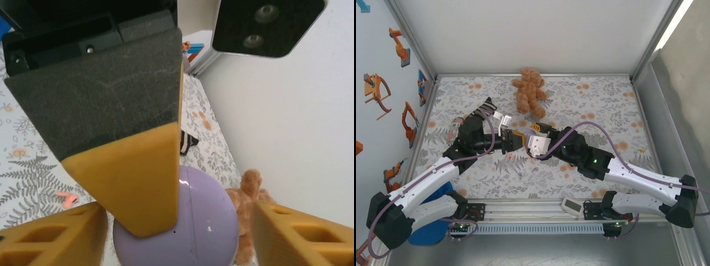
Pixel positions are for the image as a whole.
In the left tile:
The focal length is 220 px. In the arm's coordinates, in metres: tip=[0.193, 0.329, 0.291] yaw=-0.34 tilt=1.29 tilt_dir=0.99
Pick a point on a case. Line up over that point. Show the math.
Case: pixel (213, 233)
Spot straight below the gripper: (178, 212)
Gap right in the picture ~ 0.006 m
Gap up in the picture ~ -0.011 m
Picture right, in the arm's axes = (cos(yaw), sin(yaw)) = (cos(-0.34), sin(-0.34)) = (0.943, -0.333)
Picture up, in the arm's axes = (-sin(yaw), cos(yaw)) = (0.333, 0.943)
Move = gap right * picture right + gap up * picture up = 0.006 * (0.943, -0.333) + (-0.011) * (0.333, 0.943) = (0.002, -0.012) m
Goal = tip + move = (0.193, 0.329) + (0.002, -0.012) = (0.195, 0.317) m
Distance to move = sqrt(0.002**2 + (-0.012)**2) = 0.012 m
Lined up to begin with (within 0.02 m)? 0.012 < 0.02, so yes
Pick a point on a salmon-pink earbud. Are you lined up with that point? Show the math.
Salmon-pink earbud: pixel (66, 198)
Spot straight below the gripper: (178, 212)
Gap right in the picture ~ 0.002 m
Gap up in the picture ~ 0.108 m
Picture right, in the arm's axes = (cos(yaw), sin(yaw)) = (cos(-0.34), sin(-0.34)) = (0.943, -0.333)
Picture up, in the arm's axes = (-sin(yaw), cos(yaw)) = (0.333, 0.943)
Move = gap right * picture right + gap up * picture up = 0.002 * (0.943, -0.333) + 0.108 * (0.333, 0.943) = (0.038, 0.101) m
Goal = tip + move = (0.193, 0.329) + (0.038, 0.101) = (0.231, 0.430) m
Distance to move = sqrt(0.038**2 + 0.101**2) = 0.108 m
Lined up (within 0.02 m)? 0.108 >= 0.02, so no
